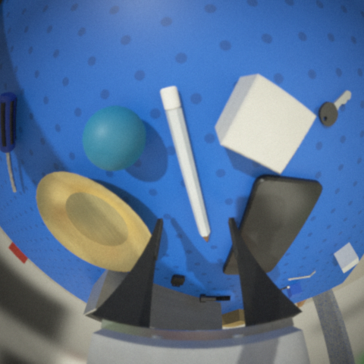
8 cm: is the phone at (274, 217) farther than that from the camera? Yes
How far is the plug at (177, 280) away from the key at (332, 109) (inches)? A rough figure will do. 10 in
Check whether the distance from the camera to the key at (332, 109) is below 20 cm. Yes
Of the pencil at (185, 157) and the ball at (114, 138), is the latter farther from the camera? No
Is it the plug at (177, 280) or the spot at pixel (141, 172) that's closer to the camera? The spot at pixel (141, 172)
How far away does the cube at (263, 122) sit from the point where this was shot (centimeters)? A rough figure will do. 7 cm
